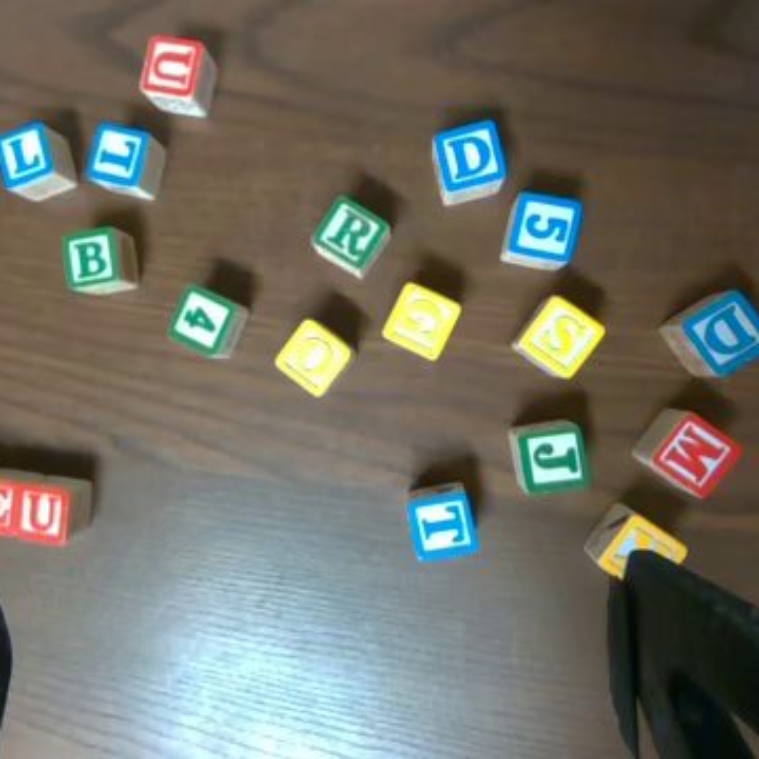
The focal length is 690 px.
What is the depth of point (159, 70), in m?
0.361
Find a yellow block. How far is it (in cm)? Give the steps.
Pixel: (420, 323)
Edge pixels: (408, 348), (436, 293)
Apparent span = √((436 − 408)² + (348 − 293)²) = 62 px
Physical span ≈ 3.0 cm
Distance = focal length × physical span ÷ apparent span = 690 × 3.0 ÷ 62 = 33.4 cm
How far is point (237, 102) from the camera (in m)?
0.385
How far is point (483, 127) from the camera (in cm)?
33.2
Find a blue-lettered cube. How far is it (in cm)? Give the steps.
Pixel: (125, 165)
Edge pixels: (92, 152), (164, 170)
Apparent span = √((164 − 92)² + (170 − 152)²) = 74 px
Physical span ≈ 3.9 cm
Distance = focal length × physical span ÷ apparent span = 690 × 3.9 ÷ 74 = 36.4 cm
